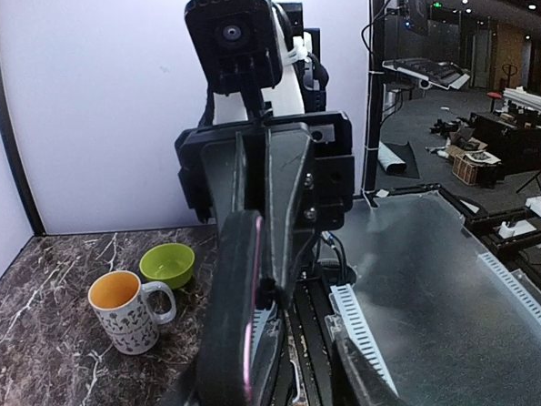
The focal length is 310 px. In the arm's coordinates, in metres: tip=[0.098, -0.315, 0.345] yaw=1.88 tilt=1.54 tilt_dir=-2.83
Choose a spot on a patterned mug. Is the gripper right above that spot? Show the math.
Patterned mug: pixel (125, 311)
Spot straight below the gripper: below the picture
Gap right in the picture: about -0.222 m
Gap up in the picture: about 0.212 m
Picture right, in the arm's axes = (cos(yaw), sin(yaw)) = (cos(1.88), sin(1.88)) = (-0.304, 0.953)
Picture up, in the arm's axes = (-sin(yaw), cos(yaw)) = (-0.953, -0.304)
Move = gap right * picture right + gap up * picture up = -0.222 * (-0.304, 0.953) + 0.212 * (-0.953, -0.304) = (-0.135, -0.276) m
Goal = tip + move = (0.098, -0.315) + (-0.135, -0.276) = (-0.037, -0.591) m
Distance to move = sqrt((-0.135)^2 + (-0.276)^2) = 0.307 m
Lined up (within 0.02 m)? 0.307 >= 0.02, so no
